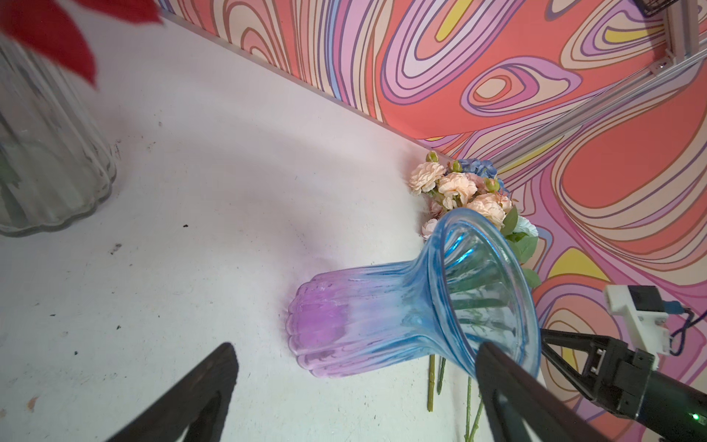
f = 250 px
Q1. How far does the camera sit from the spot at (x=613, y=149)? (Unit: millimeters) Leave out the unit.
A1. 585

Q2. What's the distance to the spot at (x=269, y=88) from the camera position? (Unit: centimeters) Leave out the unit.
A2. 40.1

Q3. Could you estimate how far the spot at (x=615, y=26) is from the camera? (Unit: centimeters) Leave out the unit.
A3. 47.0

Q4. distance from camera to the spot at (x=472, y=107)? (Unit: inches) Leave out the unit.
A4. 23.6

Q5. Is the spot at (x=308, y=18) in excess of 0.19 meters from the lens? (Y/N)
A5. Y

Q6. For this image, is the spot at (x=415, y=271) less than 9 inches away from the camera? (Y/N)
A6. Y

